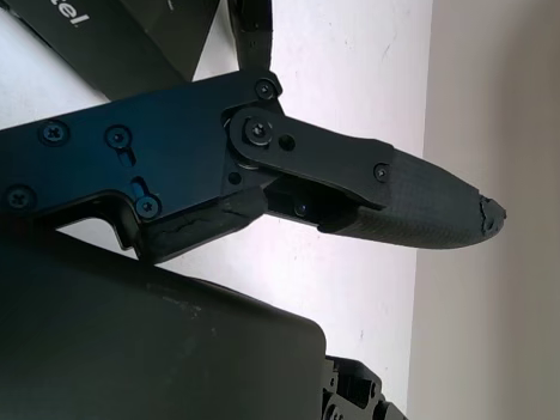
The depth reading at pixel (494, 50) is 73.0 cm.
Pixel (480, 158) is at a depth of 67.4 cm.
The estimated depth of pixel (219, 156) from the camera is 8.5 cm.
